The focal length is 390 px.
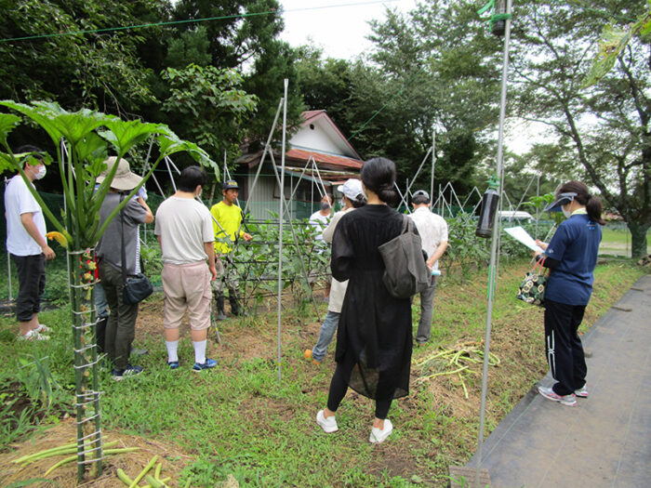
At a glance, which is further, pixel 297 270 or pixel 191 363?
pixel 297 270

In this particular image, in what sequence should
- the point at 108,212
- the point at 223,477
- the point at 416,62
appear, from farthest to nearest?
the point at 416,62, the point at 108,212, the point at 223,477

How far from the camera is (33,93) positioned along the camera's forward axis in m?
6.22

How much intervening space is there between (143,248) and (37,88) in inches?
141

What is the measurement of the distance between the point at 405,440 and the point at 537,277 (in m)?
1.75

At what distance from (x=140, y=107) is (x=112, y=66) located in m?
2.49

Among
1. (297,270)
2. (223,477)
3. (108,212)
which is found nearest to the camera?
(223,477)

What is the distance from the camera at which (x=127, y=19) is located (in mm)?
8320

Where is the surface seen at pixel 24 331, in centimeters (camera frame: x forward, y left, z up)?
(386, 295, -86)

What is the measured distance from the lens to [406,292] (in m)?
2.22

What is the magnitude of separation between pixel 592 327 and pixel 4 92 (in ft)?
31.8

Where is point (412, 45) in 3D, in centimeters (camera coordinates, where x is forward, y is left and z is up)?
(2036, -449, 1028)

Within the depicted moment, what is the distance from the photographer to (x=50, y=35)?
18.6 ft

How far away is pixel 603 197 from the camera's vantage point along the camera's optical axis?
13680mm

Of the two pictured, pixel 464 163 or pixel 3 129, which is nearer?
pixel 3 129

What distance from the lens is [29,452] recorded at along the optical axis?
2.07 m

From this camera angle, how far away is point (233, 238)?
4719mm

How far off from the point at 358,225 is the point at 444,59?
13042 millimetres

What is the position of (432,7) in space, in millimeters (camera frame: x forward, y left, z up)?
(19922, -5430, 11940)

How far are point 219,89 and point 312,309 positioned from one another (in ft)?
13.4

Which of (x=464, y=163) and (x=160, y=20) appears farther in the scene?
(x=464, y=163)

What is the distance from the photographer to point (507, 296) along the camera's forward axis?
22.3 feet

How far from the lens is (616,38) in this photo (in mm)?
1699
